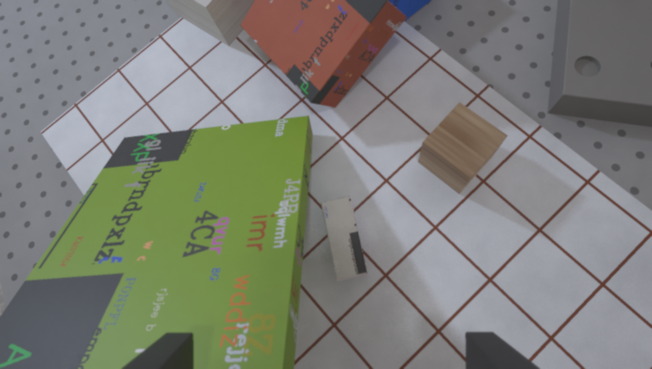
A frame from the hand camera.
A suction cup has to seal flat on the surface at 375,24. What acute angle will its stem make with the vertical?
90°.

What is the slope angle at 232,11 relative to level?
90°.

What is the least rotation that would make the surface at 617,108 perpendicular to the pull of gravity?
90°.

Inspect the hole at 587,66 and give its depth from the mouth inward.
0.4 centimetres.

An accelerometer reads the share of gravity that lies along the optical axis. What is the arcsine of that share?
71°.

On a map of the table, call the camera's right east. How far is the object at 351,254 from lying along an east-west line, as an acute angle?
79°.

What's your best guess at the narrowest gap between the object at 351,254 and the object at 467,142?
5.4 centimetres.

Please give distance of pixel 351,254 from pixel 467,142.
10.1 centimetres.

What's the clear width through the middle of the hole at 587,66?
1.6 centimetres.

